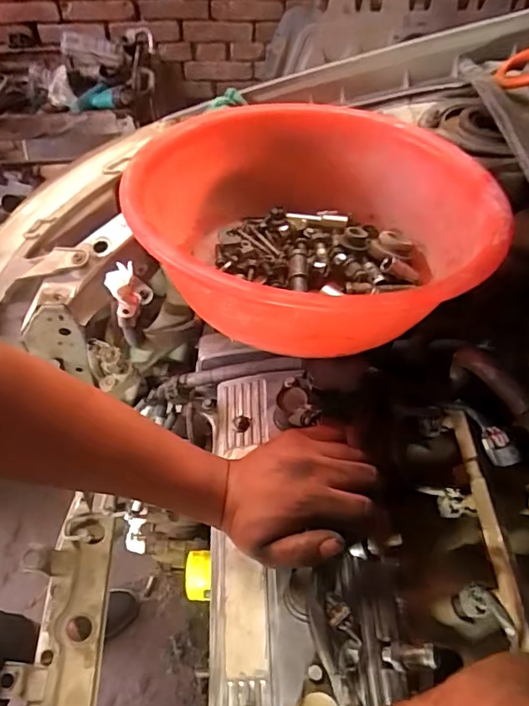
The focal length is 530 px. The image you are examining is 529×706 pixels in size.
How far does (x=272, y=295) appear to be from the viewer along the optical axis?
405 mm

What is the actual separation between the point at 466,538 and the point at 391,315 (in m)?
0.252

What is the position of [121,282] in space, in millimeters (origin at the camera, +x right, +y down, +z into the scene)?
(-147, -69, 531)

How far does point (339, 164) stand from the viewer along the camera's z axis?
651 millimetres

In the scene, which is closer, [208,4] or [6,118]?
[6,118]

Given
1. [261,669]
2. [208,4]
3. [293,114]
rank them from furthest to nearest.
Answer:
1. [208,4]
2. [293,114]
3. [261,669]

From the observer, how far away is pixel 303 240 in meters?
0.643

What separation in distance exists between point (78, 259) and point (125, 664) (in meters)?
1.071

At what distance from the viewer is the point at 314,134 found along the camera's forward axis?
2.100 feet

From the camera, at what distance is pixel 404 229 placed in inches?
25.50

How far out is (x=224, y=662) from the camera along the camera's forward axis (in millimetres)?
406

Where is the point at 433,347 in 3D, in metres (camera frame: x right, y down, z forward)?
(0.235, -0.004, 0.758)

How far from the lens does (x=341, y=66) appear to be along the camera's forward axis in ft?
2.235

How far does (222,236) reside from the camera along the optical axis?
65.7 centimetres

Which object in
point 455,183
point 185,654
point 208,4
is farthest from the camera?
point 208,4

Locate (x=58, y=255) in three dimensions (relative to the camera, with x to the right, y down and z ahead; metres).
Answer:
(-0.244, -0.111, 0.612)

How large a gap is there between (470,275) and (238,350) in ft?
0.810

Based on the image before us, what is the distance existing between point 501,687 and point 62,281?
1.826ft

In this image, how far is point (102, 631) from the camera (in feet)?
2.747

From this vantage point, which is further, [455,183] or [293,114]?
[293,114]

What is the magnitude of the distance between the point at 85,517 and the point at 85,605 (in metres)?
0.154

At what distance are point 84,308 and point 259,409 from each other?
23.8cm
